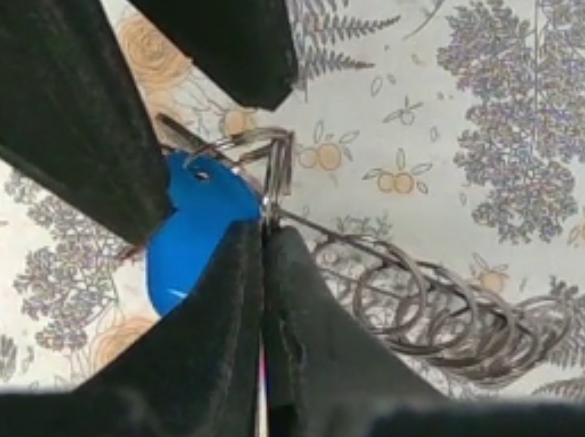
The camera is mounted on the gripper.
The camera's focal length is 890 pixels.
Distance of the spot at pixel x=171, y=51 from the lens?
42 centimetres
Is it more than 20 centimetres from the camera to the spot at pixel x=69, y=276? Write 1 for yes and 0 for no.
1
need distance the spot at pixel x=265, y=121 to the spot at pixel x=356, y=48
6 centimetres
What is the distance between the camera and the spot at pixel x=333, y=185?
42 centimetres
